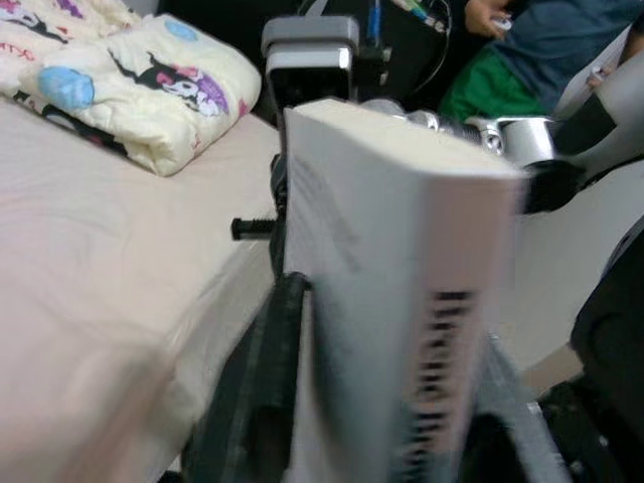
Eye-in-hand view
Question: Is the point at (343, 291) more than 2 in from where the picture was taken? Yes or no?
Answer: yes

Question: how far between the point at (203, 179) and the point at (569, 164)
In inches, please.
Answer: 28.2 in

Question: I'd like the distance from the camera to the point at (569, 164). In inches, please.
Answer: 12.2 in

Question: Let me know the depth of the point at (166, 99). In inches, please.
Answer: 34.9 in

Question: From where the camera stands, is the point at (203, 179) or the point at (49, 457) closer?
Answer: the point at (49, 457)

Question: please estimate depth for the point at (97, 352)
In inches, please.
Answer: 18.9 in

